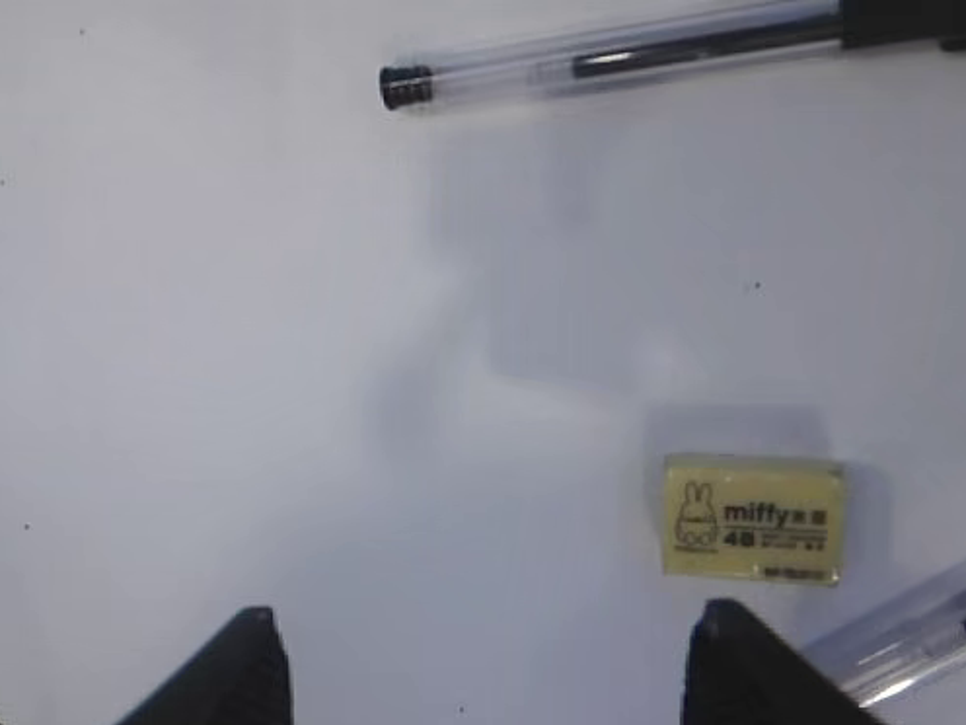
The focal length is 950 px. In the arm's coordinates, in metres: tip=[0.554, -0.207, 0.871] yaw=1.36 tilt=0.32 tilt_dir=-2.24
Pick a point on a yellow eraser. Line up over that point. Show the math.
Yellow eraser: pixel (743, 517)
Where the gripper would land: (583, 448)
Gap right in the image ≈ 0.032 m
Gap up in the image ≈ -0.006 m
Image right, in the arm's axes = (cos(yaw), sin(yaw)) = (cos(1.36), sin(1.36)) = (0.209, 0.978)
Image up, in the arm's axes = (-sin(yaw), cos(yaw)) = (-0.978, 0.209)
Move = gap right · image right + gap up · image up = 0.032 · (0.209, 0.978) + (-0.006) · (-0.978, 0.209) = (0.013, 0.030) m
Target = tip + move = (0.554, -0.207) + (0.013, 0.030) = (0.567, -0.177) m
Length of the move = √(0.013² + 0.030²) = 0.033 m
Lined up to begin with (within 0.02 m)? 0.033 ≥ 0.02, so no
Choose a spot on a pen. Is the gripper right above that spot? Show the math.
Pen: pixel (676, 47)
Where the gripper would land: (583, 448)
Gap right in the image ≈ 0.014 m
Gap up in the image ≈ 0.076 m
Image right, in the arm's axes = (cos(yaw), sin(yaw)) = (cos(1.36), sin(1.36)) = (0.209, 0.978)
Image up, in the arm's axes = (-sin(yaw), cos(yaw)) = (-0.978, 0.209)
Move = gap right · image right + gap up · image up = 0.014 · (0.209, 0.978) + 0.076 · (-0.978, 0.209) = (-0.071, 0.030) m
Target = tip + move = (0.554, -0.207) + (-0.071, 0.030) = (0.483, -0.177) m
Length of the move = √((-0.071)² + 0.030²) = 0.077 m
Lined up (within 0.02 m)? 0.077 ≥ 0.02, so no
